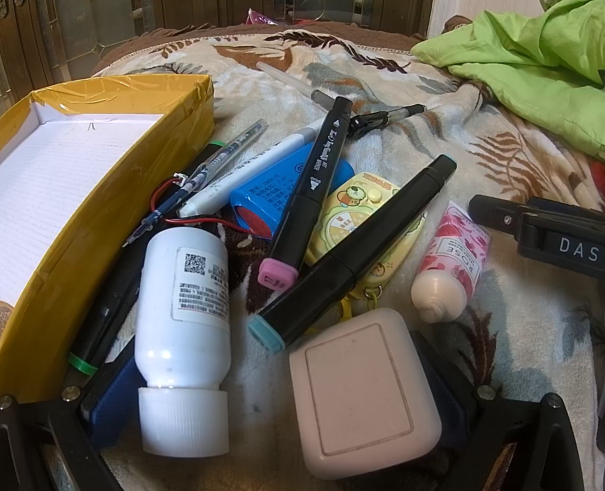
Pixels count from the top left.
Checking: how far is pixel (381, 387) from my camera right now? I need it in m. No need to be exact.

~0.07m

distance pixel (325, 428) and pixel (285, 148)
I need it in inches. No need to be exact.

~5in

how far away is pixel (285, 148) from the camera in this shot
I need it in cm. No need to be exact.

~15cm

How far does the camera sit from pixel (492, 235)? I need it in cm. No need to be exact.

~15cm

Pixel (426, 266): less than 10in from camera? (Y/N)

Y

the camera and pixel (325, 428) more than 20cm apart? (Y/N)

N

